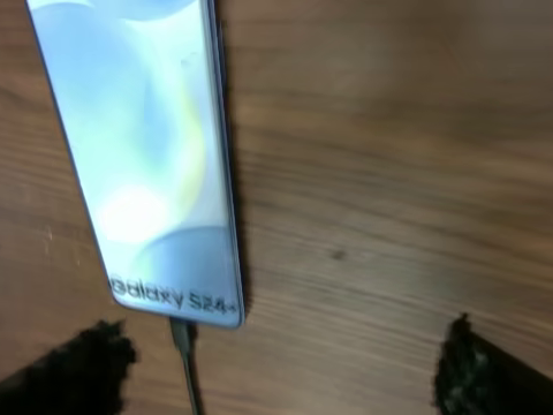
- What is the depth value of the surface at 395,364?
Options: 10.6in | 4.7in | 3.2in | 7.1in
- 7.1in
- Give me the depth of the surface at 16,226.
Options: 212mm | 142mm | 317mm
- 212mm
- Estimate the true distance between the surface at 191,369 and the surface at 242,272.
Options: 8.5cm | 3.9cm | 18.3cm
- 8.5cm
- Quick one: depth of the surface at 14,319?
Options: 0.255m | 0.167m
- 0.255m
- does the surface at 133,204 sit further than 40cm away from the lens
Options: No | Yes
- No
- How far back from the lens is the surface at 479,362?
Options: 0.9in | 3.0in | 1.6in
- 3.0in
